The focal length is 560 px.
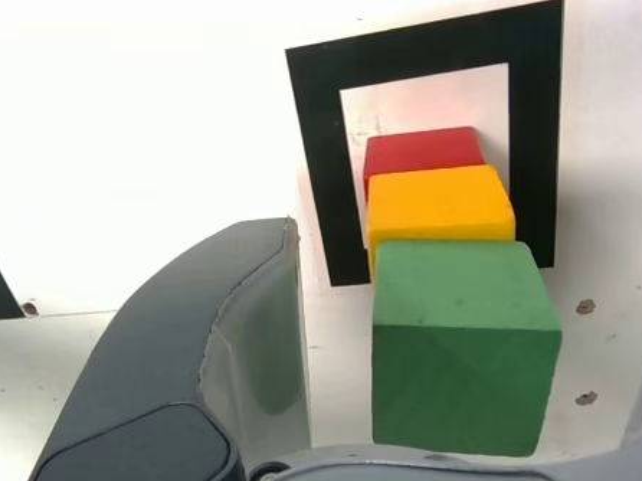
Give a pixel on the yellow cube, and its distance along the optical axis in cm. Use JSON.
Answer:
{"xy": [438, 206], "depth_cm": 16.5}

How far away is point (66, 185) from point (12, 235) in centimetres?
4.6

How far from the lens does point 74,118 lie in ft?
0.777

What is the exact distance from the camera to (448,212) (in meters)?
0.161

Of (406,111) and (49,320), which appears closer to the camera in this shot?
(406,111)

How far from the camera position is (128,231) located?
0.261 meters

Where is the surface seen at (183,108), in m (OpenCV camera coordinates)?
(-0.056, -0.054, 0.230)

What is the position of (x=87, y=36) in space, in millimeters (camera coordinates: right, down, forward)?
(-92, -80, 220)

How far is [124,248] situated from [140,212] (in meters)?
0.023

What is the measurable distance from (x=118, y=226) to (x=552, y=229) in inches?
7.55

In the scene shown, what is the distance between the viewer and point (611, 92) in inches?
8.30

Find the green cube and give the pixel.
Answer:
(461, 346)

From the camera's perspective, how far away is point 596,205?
0.231 metres

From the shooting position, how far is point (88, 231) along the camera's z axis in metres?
0.263

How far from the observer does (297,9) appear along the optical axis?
20.8 centimetres

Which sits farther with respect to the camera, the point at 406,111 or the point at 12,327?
the point at 12,327

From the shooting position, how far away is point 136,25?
0.216 meters

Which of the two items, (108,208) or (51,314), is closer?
(108,208)

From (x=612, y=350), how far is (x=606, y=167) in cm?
9.1
